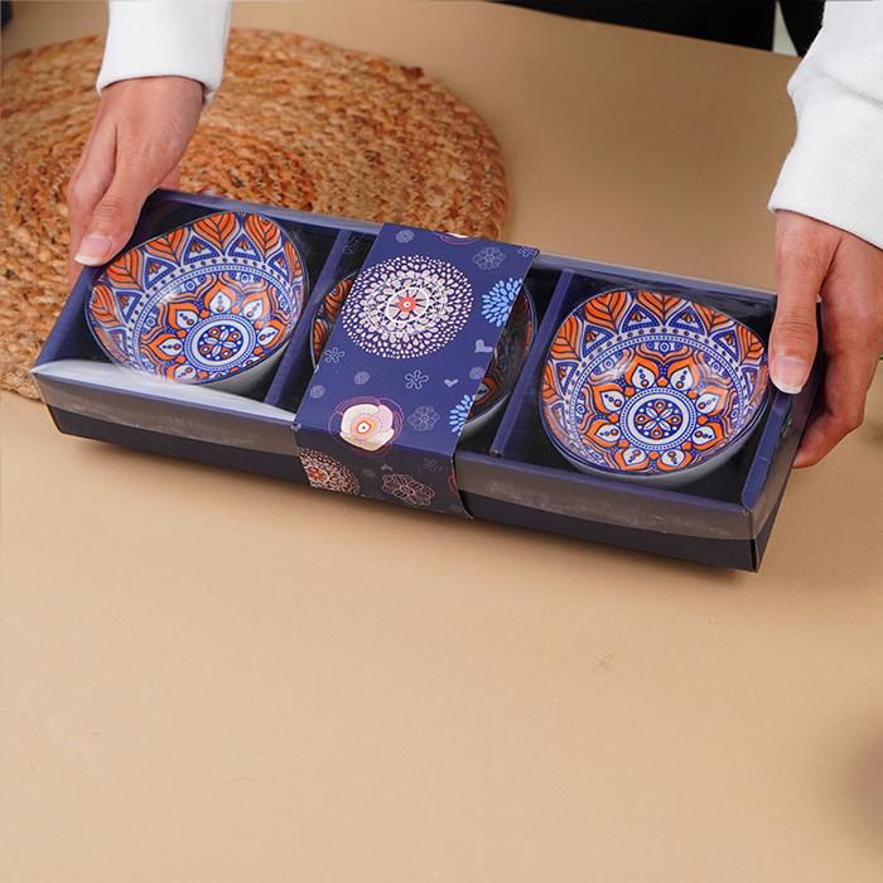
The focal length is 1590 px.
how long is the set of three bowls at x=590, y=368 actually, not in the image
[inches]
Best guess, 13 in.
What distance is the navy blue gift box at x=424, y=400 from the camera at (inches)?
Roughly 29 in from the viewpoint.
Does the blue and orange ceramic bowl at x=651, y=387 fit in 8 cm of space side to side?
no
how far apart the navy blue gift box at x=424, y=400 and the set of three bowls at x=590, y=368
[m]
Looks like 0.10 m.
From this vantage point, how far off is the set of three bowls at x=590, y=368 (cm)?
It's about 80 cm away.
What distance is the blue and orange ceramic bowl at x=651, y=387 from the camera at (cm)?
Its depth is about 80 cm.
